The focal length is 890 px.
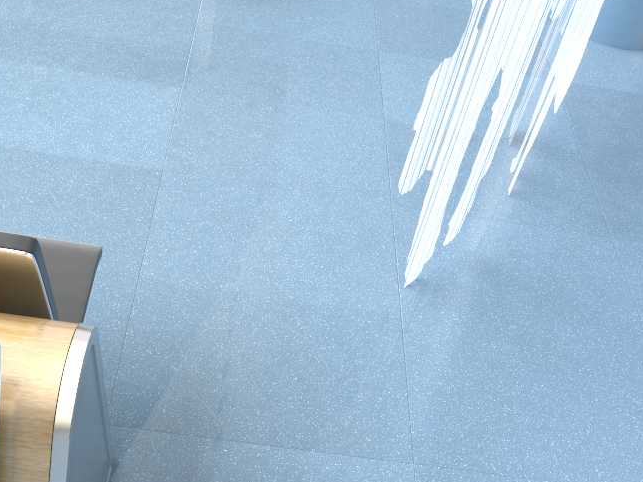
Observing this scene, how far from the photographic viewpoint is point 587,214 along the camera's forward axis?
3032 mm

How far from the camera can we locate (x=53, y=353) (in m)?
1.18

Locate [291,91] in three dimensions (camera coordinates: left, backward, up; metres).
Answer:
(0.11, -3.26, 0.55)

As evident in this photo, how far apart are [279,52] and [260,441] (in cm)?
182

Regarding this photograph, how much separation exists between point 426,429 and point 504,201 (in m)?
1.05

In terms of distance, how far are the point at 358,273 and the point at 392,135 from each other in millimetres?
754

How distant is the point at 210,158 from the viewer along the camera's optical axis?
9.42ft

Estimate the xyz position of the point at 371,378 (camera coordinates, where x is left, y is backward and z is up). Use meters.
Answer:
(-0.13, -2.30, -0.36)

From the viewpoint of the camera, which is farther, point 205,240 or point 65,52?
point 65,52

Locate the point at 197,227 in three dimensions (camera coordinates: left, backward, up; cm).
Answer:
(37, -261, 4)

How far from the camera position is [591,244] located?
2.91 metres

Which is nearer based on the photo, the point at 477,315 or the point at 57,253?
the point at 57,253

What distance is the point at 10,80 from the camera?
9.79ft

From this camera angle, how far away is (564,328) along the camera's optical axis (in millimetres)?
2589

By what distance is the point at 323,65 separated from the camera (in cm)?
344

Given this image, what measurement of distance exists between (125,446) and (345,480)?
0.51 metres

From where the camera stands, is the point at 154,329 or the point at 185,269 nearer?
the point at 154,329

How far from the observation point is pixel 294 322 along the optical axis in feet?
7.88

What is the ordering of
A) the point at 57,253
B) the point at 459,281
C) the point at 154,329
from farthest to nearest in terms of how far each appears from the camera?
the point at 459,281 → the point at 154,329 → the point at 57,253

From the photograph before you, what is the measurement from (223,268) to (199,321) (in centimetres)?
22

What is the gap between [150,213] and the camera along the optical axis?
8.59ft

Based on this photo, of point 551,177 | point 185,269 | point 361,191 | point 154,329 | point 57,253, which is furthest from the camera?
point 551,177

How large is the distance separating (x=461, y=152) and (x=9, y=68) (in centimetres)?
165
